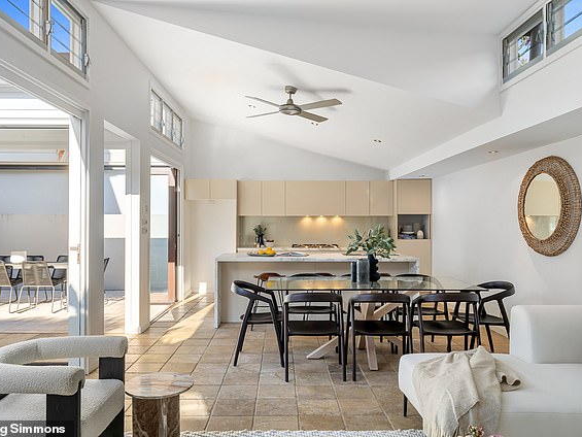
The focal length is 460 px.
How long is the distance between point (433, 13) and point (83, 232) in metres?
3.44

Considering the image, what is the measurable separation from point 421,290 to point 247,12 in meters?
2.89

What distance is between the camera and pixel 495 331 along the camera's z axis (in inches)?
223

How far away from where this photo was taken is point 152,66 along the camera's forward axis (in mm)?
5644

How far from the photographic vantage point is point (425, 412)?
2.48 m

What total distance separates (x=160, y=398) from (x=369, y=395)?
6.07 feet

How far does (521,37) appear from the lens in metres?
3.96

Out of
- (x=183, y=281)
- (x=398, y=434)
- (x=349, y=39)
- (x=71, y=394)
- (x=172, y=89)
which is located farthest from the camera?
(x=183, y=281)

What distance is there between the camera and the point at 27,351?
7.54 feet

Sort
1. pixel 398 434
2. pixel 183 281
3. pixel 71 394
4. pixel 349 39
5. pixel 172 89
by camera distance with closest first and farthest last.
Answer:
pixel 71 394 < pixel 398 434 < pixel 349 39 < pixel 172 89 < pixel 183 281

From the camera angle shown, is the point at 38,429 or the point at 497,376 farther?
the point at 497,376

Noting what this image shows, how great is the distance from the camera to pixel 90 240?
155 inches

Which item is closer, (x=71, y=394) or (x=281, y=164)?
(x=71, y=394)

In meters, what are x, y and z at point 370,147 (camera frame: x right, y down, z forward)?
(1.21, -1.08, 7.06)

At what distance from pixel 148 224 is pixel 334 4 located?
3432 millimetres

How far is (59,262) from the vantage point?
3982 millimetres

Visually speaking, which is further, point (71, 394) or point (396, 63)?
point (396, 63)

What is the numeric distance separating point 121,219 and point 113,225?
7.3 inches

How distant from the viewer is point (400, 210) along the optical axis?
27.5 feet

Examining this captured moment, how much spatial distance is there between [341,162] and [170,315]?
172 inches

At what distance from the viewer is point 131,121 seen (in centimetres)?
509

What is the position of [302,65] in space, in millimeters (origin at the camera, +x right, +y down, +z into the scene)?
(105, -1425, 4295)

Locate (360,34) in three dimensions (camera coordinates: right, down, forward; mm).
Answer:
(624, -1665, 4182)
